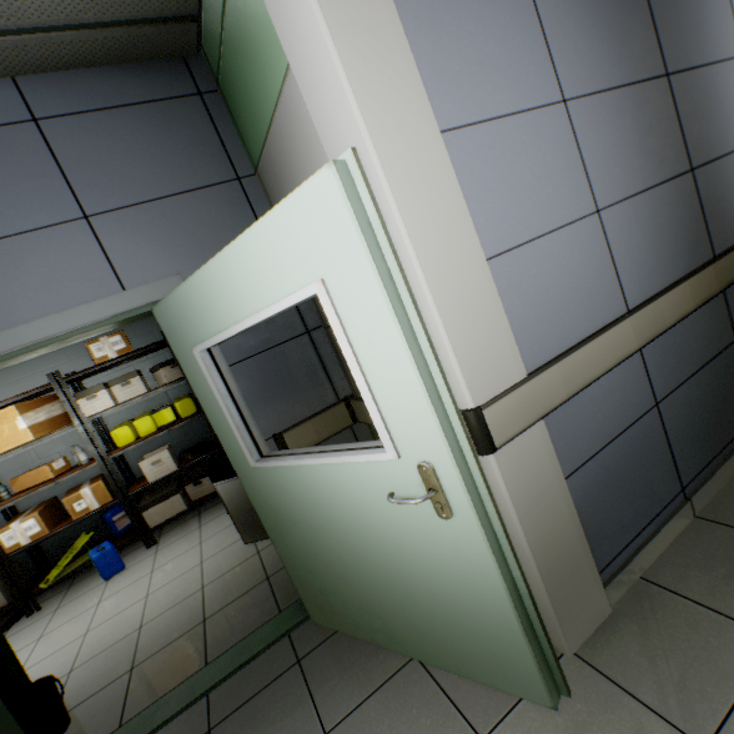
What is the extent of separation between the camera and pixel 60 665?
3.17 m

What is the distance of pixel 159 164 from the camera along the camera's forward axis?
2221 mm

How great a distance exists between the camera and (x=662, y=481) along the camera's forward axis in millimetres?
1930

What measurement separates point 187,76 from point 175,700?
3.52m

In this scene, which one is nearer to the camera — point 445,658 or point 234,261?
point 234,261

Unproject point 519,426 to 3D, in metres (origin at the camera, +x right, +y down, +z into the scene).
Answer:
(0.59, 0.23, 1.51)

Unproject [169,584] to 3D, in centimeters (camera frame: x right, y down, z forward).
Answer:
(-181, 200, 371)

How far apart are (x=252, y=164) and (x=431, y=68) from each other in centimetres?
131

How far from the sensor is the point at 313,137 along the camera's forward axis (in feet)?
5.40

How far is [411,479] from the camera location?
56.2 inches

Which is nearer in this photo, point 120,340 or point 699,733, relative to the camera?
point 699,733

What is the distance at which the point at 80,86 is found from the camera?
209 centimetres

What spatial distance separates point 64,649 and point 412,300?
428 cm

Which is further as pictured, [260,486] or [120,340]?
[120,340]

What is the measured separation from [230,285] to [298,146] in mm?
713

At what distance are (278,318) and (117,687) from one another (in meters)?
2.63

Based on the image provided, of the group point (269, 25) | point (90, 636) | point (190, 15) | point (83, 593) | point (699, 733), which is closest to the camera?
point (699, 733)

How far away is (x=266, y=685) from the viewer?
7.01 feet

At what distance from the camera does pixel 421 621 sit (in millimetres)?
1724

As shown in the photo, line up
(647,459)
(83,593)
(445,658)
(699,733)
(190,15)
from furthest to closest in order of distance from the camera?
1. (83,593)
2. (190,15)
3. (647,459)
4. (445,658)
5. (699,733)

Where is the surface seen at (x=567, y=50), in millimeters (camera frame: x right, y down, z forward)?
(871, -1372, 1719)

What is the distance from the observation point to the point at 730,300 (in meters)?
2.20

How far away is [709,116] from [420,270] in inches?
84.2
